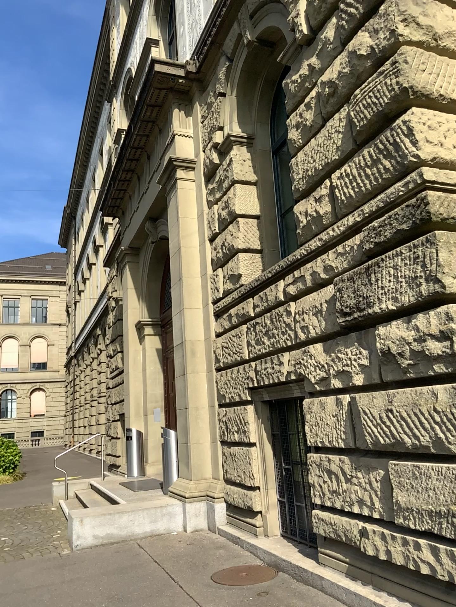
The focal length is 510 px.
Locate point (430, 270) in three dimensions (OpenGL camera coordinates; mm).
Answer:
(1385, 182, -3465)

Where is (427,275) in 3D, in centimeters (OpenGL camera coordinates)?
(138, 15, -348)

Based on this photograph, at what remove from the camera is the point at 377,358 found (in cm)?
396

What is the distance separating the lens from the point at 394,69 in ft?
13.0

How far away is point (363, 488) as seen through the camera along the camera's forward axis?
13.1 ft

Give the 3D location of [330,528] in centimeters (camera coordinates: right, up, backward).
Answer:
(90, -203, -444)

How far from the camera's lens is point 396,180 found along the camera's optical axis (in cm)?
394

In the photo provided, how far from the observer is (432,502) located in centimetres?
329

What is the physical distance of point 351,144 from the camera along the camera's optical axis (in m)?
4.47

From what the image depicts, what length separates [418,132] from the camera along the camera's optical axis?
3.77 meters

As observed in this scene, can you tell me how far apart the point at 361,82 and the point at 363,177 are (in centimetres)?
80

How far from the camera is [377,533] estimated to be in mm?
3846

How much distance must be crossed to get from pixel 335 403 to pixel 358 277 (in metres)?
1.15

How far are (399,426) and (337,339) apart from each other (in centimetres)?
107

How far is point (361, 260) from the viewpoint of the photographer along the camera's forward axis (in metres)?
4.19
